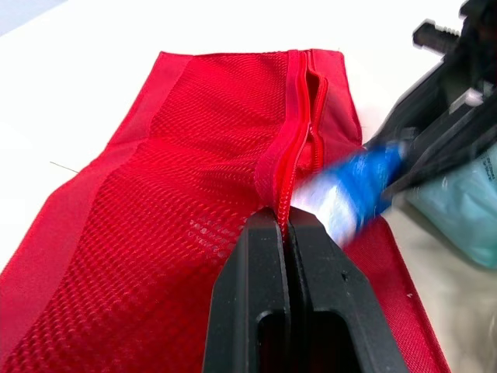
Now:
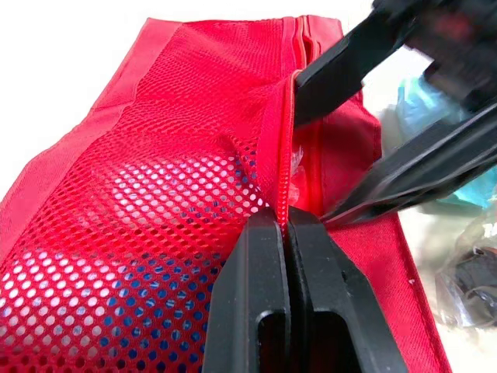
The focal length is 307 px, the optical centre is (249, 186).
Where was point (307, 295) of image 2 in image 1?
on the gripper
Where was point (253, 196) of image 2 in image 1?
hidden
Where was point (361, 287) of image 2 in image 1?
on the gripper
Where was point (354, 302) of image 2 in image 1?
on the gripper
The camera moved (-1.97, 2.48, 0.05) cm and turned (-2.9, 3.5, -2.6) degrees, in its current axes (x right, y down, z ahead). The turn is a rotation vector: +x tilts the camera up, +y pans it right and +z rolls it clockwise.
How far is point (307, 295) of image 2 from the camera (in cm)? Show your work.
Same point in image 1: it moves with the camera, so can't triangulate
Estimated depth ~ 5.8 cm
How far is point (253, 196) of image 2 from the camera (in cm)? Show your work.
Same point in image 1: hidden, so can't triangulate
Estimated depth ~ 11.8 cm
